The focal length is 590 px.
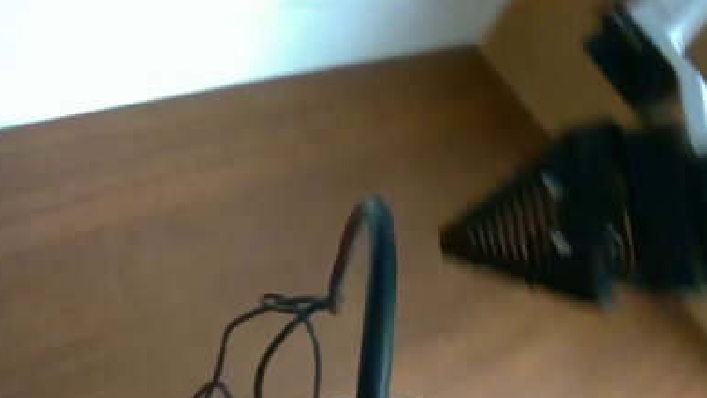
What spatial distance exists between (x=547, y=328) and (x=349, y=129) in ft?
1.267

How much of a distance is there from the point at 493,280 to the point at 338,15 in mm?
414

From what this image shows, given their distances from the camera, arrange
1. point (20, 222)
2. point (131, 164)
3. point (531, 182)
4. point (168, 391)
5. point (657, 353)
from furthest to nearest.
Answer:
point (657, 353) > point (131, 164) > point (20, 222) > point (168, 391) > point (531, 182)

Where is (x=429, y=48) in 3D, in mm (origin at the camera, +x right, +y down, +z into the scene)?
(132, -257, 1016)

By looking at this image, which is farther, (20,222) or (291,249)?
(291,249)

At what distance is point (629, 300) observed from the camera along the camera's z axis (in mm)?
865

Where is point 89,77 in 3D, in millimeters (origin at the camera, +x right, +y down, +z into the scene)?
(-287, -132, 663)

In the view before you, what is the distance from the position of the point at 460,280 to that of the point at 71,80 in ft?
1.688

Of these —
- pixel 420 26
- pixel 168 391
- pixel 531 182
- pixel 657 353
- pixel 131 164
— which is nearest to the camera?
pixel 531 182

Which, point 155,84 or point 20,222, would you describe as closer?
point 20,222

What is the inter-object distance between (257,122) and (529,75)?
501 millimetres

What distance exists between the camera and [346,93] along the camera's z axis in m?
0.888

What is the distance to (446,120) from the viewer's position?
0.939 metres

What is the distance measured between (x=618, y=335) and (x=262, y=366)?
0.518 metres

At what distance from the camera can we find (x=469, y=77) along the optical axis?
3.370ft

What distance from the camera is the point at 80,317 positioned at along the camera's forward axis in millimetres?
570

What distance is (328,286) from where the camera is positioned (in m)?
0.687

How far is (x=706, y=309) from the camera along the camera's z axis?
2.842 feet

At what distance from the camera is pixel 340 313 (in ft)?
2.209

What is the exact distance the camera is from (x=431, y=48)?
3.333ft

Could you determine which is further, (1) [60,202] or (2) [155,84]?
(2) [155,84]

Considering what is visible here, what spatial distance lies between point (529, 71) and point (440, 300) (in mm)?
488

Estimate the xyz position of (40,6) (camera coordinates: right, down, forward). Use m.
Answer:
(-0.287, -0.177, 0.562)
